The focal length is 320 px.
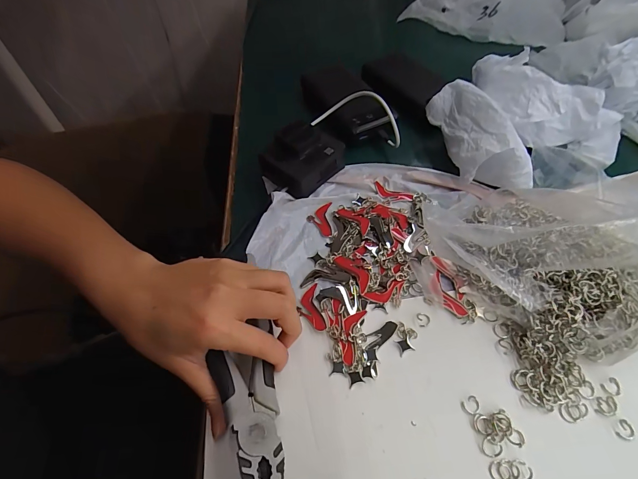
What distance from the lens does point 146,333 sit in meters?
0.223

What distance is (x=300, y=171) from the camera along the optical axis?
35.2 cm

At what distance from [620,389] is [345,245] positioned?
9.47 inches

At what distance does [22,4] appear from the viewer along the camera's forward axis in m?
0.875

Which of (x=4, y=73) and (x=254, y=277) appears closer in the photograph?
(x=254, y=277)

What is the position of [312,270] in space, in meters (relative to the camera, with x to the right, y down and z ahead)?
(-0.006, 0.030, 0.316)

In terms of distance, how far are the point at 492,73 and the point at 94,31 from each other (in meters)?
1.032

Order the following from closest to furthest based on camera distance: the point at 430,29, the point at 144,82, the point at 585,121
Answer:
the point at 585,121, the point at 430,29, the point at 144,82

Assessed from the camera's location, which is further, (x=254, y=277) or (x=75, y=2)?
(x=75, y=2)

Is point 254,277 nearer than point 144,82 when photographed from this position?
Yes

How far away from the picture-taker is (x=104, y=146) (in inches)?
34.85

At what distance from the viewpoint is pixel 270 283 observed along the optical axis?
244mm

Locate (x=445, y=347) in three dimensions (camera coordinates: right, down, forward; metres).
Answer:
(0.105, 0.090, 0.264)

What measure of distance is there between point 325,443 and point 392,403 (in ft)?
0.187

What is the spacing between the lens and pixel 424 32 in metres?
0.591

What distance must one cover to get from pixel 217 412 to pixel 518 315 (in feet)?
0.800

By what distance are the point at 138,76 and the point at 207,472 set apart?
3.597 ft

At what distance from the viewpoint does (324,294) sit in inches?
11.61

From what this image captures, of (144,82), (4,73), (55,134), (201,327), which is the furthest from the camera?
(144,82)

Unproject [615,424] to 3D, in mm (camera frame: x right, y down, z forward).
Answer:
(210, 131, 223)

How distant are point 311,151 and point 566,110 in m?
0.271

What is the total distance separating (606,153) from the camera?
34.7 centimetres

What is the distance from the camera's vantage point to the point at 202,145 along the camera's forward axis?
2.781ft
